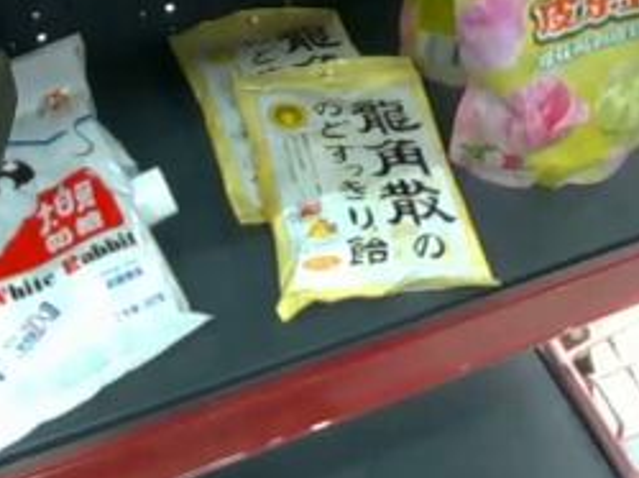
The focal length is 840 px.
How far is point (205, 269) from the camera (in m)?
0.508
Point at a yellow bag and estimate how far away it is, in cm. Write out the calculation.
Position in the image: (364, 198)
Endpoints: (264, 200), (448, 166)
Size in the image = sqrt((448 - 264)^2 + (200 - 166)^2) = 187 px
Actual size ≈ 12.2 cm
Distance from the camera = focal length * actual size / size in the image = 840 * 12.2 / 187 = 54.8 cm
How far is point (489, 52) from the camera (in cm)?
50.0
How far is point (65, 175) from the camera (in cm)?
49.9
